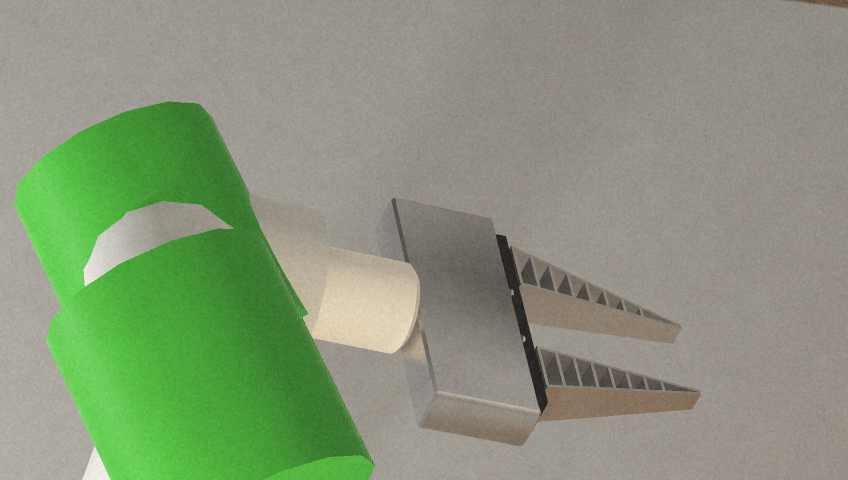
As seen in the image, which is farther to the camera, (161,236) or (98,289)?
(161,236)

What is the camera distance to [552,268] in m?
1.925

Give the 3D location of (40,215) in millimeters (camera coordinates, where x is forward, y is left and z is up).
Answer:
(1804, 180, 12)

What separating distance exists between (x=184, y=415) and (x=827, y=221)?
81.2 centimetres

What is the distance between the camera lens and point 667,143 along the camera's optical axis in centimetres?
233.8

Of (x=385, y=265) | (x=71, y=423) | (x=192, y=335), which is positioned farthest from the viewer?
(x=71, y=423)

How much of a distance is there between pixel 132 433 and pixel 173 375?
3.1 centimetres

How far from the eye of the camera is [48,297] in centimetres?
230.9

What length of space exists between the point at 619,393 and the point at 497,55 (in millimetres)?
524

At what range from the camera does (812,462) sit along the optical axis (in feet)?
7.436

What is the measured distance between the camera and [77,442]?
2277 mm

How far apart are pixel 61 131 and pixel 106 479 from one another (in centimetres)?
69.7

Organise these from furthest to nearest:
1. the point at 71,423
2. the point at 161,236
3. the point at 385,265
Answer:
1. the point at 71,423
2. the point at 385,265
3. the point at 161,236

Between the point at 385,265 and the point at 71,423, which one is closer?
the point at 385,265

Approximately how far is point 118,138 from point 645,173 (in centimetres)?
60.8

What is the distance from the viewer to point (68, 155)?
179.3 cm

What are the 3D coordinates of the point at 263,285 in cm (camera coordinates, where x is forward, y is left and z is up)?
(162.6, 6.8, -1.9)

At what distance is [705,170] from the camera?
233.2cm

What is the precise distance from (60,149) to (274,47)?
0.579 meters

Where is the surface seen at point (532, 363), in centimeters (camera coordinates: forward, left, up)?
(185.8, -5.3, -6.0)

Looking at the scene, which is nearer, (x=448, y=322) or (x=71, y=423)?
(x=448, y=322)

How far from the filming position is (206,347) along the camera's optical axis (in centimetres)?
159.7

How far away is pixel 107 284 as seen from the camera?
161.1 centimetres
